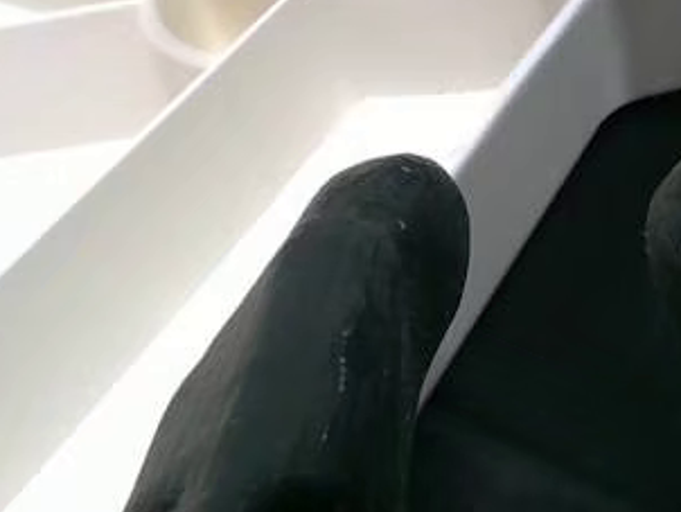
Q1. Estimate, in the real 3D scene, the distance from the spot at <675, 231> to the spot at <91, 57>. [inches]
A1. The estimated distance from the spot at <91, 57> to the spot at <675, 231> is 5.8 inches.

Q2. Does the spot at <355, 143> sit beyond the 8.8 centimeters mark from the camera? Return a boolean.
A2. true

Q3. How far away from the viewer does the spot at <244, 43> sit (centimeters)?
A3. In camera coordinates, the spot at <244, 43> has a depth of 18.2 centimeters.

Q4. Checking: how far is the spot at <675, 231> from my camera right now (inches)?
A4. Relative to the camera, the spot at <675, 231> sits at a depth of 3.4 inches.

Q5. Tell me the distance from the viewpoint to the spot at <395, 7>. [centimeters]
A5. The camera is separated from the spot at <395, 7> by 18.6 centimeters.

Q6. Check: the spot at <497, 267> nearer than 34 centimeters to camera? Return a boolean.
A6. true

